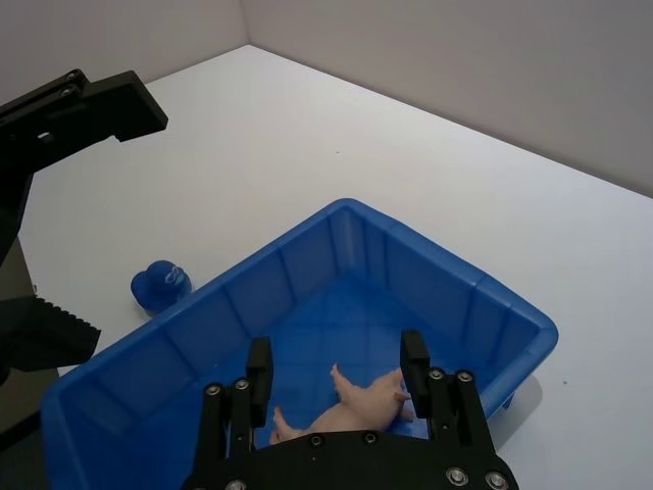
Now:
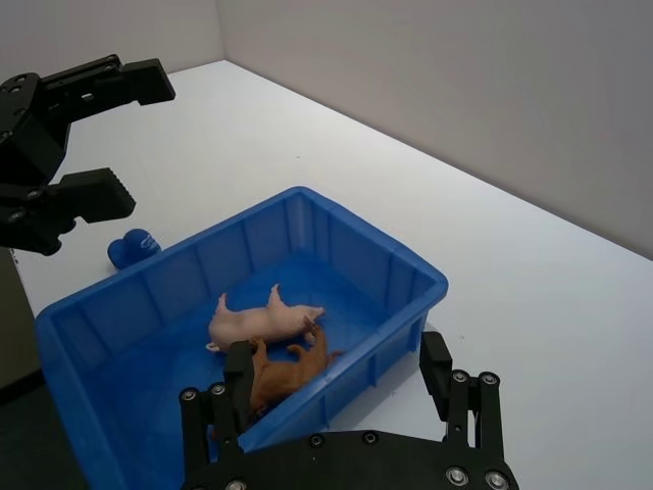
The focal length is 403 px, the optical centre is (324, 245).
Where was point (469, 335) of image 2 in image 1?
[577, 380]
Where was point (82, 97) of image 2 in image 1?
[39, 137]
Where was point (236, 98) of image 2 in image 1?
[263, 88]
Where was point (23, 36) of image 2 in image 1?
[38, 44]
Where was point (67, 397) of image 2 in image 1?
out of view
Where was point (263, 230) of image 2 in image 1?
[305, 255]
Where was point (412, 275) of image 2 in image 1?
[504, 315]
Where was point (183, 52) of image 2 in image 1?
[203, 42]
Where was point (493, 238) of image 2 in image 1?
[589, 242]
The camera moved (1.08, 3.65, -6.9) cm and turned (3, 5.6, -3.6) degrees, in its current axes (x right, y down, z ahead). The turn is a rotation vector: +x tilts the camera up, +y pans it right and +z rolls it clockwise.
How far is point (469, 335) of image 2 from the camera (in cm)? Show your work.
Match in image 1: (577, 380)
Lens distortion: small
Corrected for the turn = (577, 380) rotated by (-3, -5.6, 3.6) degrees = (520, 410)
Disparity in y = 410 − 335 = 75 px
Pixels from centre = 410 − 245 = 165 px
Depth = (focal length × move down − pixels from centre × move ahead) / disparity = (403 × 3.65 − 165 × (-6.9)) / 75 = (1470.95 − (-1138.5)) / 75 = 2609.45 / 75 = 34.8 cm
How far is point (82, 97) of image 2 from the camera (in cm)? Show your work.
Match in image 1: (39, 137)
Lens distortion: small
Corrected for the turn = (39, 137) rotated by (-3, -5.6, 3.6) degrees = (-12, 132)
Disparity in x = -12 − 82 = -94 px
Pixels from centre = -12 − 324 = -336 px
Depth = (focal length × move right − pixels from centre × move ahead) / disparity = (403 × 1.08 − (-336) × (-6.9)) / (-94) = (435.24 − 2318.4) / (-94) = -1883.16 / (-94) = 20.0 cm
